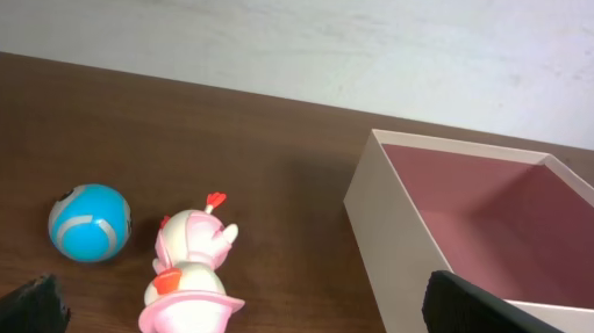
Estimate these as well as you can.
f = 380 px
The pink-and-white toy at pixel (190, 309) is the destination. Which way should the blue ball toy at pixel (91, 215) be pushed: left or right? right
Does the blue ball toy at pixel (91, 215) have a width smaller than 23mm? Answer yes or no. no
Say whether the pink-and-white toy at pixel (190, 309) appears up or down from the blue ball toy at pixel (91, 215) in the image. down
